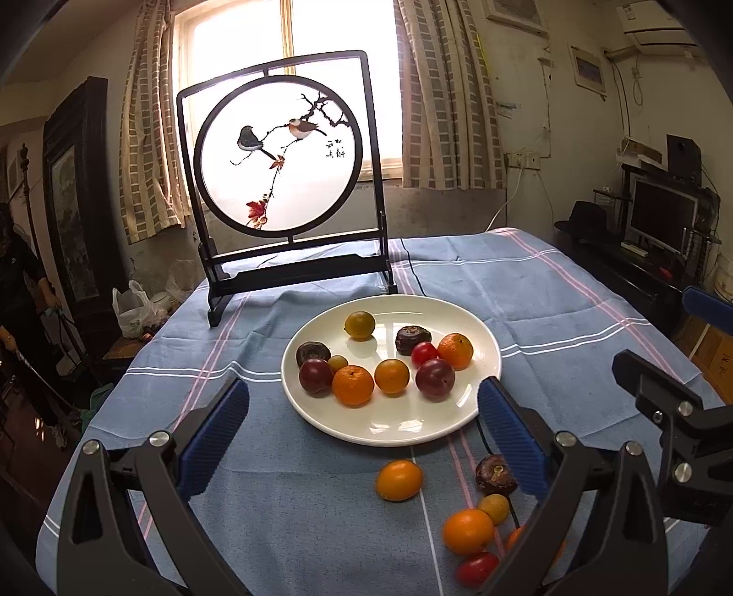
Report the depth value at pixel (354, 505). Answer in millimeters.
The camera is 189 mm from pixel (354, 505).
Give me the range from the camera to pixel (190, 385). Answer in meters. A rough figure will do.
Around 0.33 m.
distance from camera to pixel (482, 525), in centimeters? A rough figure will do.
Close to 13 cm.
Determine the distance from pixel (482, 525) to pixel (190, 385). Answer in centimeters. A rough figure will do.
About 38 cm apart.
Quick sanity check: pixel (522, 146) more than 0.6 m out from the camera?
yes
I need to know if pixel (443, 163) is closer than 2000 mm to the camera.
yes
